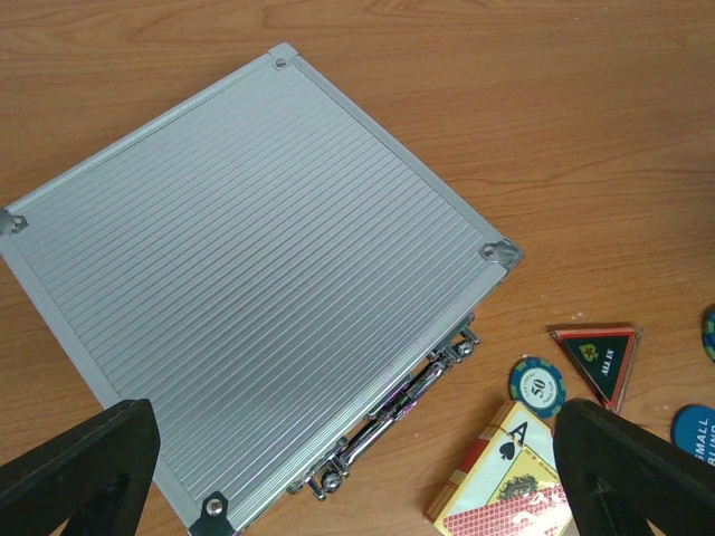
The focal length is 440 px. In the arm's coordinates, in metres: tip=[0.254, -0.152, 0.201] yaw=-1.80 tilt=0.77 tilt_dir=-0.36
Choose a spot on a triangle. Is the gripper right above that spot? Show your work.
Triangle: pixel (601, 352)
Spot straight below the gripper: (325, 423)
Error right in the picture ≈ 0.200 m
Error up in the picture ≈ 0.047 m
Picture right, in the arm's axes = (cos(yaw), sin(yaw)) = (cos(-1.80), sin(-1.80)) = (-0.227, -0.974)
Picture up, in the arm's axes = (-sin(yaw), cos(yaw)) = (0.974, -0.227)
Move = error right × picture right + error up × picture up = 0.200 × (-0.227, -0.974) + 0.047 × (0.974, -0.227) = (0.000, -0.205) m
Goal = tip + move = (0.254, -0.152) + (0.000, -0.205) = (0.254, -0.357) m
Length of the move = √(0.000² + (-0.205)²) = 0.205 m
Lined up (within 0.02 m)? 0.205 ≥ 0.02, so no
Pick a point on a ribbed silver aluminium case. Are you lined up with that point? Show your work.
Ribbed silver aluminium case: pixel (247, 267)
Spot straight below the gripper: (325, 423)
Error right in the picture ≈ -0.041 m
Error up in the picture ≈ 0.074 m
Picture right, in the arm's axes = (cos(yaw), sin(yaw)) = (cos(-1.80), sin(-1.80)) = (-0.227, -0.974)
Picture up, in the arm's axes = (-sin(yaw), cos(yaw)) = (0.974, -0.227)
Move = error right × picture right + error up × picture up = -0.041 × (-0.227, -0.974) + 0.074 × (0.974, -0.227) = (0.081, 0.023) m
Goal = tip + move = (0.254, -0.152) + (0.081, 0.023) = (0.335, -0.129) m
Length of the move = √(0.081² + 0.023²) = 0.084 m
Lined up (within 0.02 m)? 0.084 ≥ 0.02, so no
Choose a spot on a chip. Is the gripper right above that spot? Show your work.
Chip: pixel (537, 384)
Spot straight below the gripper: (325, 423)
Error right in the picture ≈ 0.149 m
Error up in the picture ≈ 0.025 m
Picture right, in the arm's axes = (cos(yaw), sin(yaw)) = (cos(-1.80), sin(-1.80)) = (-0.227, -0.974)
Picture up, in the arm's axes = (-sin(yaw), cos(yaw)) = (0.974, -0.227)
Move = error right × picture right + error up × picture up = 0.149 × (-0.227, -0.974) + 0.025 × (0.974, -0.227) = (-0.009, -0.151) m
Goal = tip + move = (0.254, -0.152) + (-0.009, -0.151) = (0.245, -0.303) m
Length of the move = √((-0.009)² + (-0.151)²) = 0.151 m
Lined up (within 0.02 m)? 0.151 ≥ 0.02, so no
